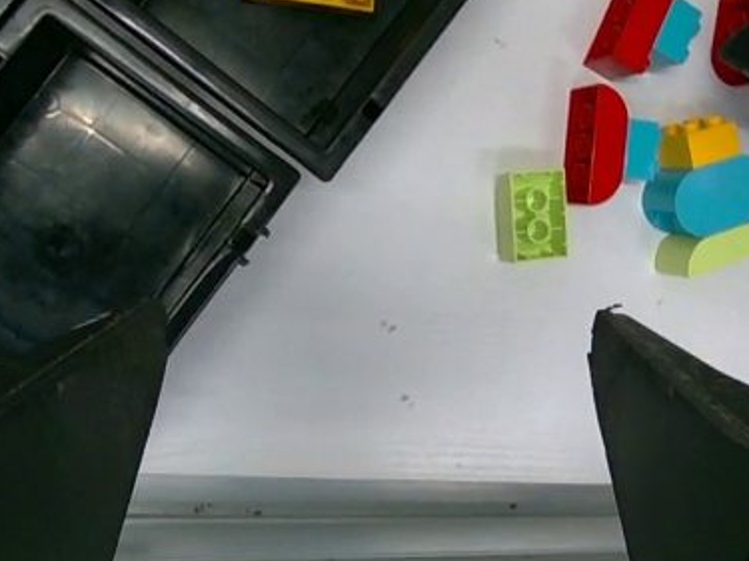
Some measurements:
Prompt: Scanning sideways across the image, starting from which edge, right or left, would the black tray @ (70, 192) turn up sooner?
Response: left

Prompt: If the camera wanted to lean toward the small lime green plastic brick @ (532, 222), which way would it lean, left or right?
Response: right

